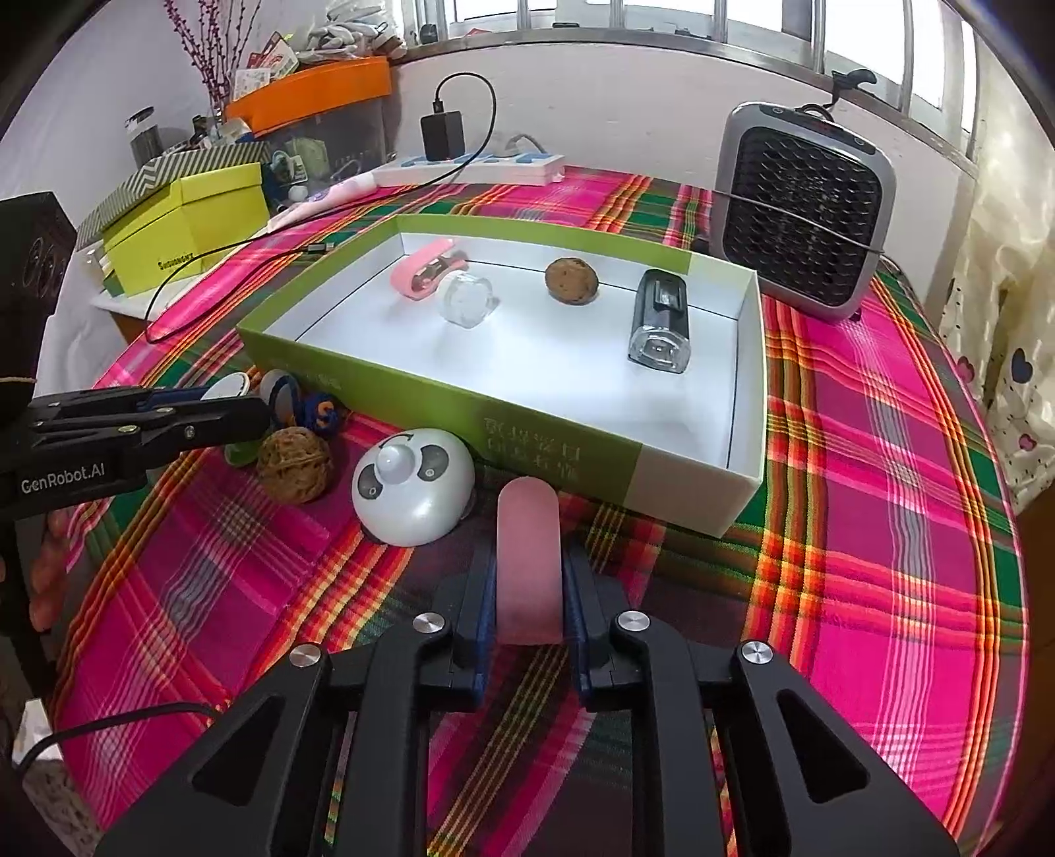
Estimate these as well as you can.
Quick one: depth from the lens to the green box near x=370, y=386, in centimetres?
14.6 centimetres
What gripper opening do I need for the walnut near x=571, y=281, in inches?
1.1 inches
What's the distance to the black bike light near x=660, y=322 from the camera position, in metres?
0.170 metres
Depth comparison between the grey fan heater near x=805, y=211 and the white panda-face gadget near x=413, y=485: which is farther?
The grey fan heater
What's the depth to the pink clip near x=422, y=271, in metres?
0.215 metres
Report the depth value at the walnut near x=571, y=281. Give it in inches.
7.9 inches
